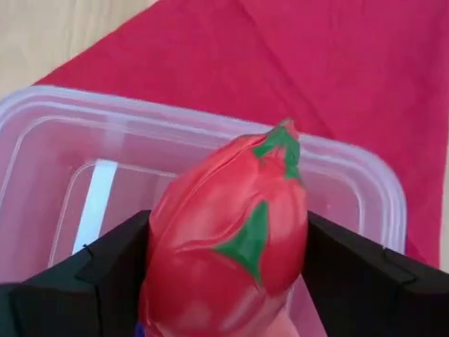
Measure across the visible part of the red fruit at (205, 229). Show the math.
Actual size ≈ 4.4 cm
Edges: (151, 229), (306, 229)
Apparent size = 306 - 151 = 155 px
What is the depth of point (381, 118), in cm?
17.1
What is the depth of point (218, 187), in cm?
8.1
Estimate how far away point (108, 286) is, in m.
0.063
